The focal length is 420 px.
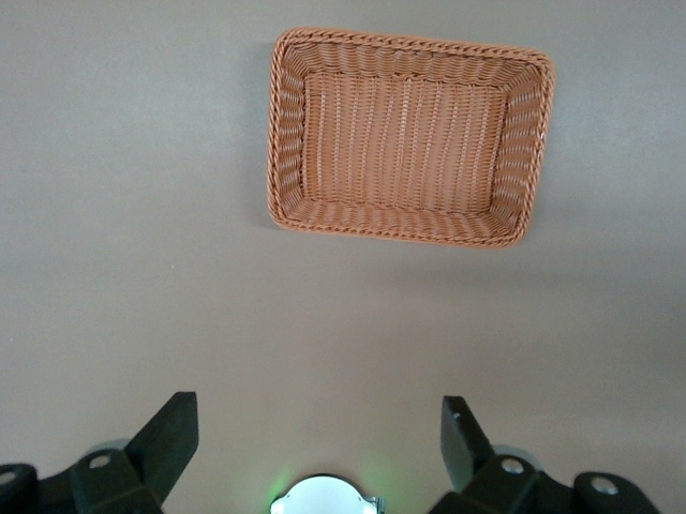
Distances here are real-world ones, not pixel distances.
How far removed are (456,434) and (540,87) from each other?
498 mm

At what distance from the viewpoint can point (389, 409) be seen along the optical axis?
0.688 meters

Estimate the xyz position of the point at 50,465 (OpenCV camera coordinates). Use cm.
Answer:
(-51.8, 35.7, 72.3)

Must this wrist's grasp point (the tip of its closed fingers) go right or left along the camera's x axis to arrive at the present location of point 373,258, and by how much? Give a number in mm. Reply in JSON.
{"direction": "right", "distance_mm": 51}

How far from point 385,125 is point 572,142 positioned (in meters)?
0.265

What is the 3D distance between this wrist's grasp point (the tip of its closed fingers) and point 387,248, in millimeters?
468

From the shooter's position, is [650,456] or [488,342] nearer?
[488,342]

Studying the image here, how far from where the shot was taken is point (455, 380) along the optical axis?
26.50 inches

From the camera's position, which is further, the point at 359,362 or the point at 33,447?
the point at 33,447

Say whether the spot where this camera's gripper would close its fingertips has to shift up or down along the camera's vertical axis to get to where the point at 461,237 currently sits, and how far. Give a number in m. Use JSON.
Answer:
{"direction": "up", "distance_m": 0.095}

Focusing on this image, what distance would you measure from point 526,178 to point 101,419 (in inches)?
30.14

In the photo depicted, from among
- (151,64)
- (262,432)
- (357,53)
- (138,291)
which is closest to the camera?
(357,53)

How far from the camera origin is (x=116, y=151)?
0.586 metres

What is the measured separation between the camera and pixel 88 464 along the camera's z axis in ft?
0.336

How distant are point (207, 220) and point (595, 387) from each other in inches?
26.41

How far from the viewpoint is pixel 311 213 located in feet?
1.887

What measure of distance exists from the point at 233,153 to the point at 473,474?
1.815ft

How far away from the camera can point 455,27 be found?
0.542 m

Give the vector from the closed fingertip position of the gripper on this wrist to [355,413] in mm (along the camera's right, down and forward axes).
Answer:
(25, 192, 527)

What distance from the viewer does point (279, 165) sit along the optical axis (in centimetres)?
53.5

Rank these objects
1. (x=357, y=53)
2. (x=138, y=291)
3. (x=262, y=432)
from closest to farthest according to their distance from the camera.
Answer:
(x=357, y=53), (x=138, y=291), (x=262, y=432)

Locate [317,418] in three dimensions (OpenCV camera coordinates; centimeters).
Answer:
(-4.8, 26.2, 69.4)

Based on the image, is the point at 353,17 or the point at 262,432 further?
the point at 262,432

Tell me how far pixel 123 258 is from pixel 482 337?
1.861ft

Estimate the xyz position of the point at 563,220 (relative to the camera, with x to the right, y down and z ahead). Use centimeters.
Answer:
(31.8, -6.1, 60.6)

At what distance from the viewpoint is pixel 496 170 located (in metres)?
0.580

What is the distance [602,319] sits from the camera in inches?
25.39
